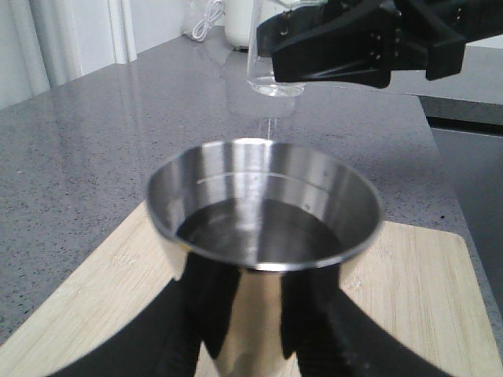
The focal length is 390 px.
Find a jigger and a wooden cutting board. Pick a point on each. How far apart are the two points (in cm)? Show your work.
Jigger: at (261, 217), depth: about 10.4 cm
Wooden cutting board: at (413, 282), depth: about 27.9 cm
Difference in the image plane: about 13.0 cm
Depth difference = 27.9 - 10.4 = 17.5 cm
Total distance = sqrt(difference in the image plane^2 + depth difference^2) = sqrt(13.0^2 + 17.5^2) = 21.8 cm
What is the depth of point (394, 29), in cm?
22.8
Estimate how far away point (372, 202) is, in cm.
8.2
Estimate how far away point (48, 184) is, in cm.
40.7
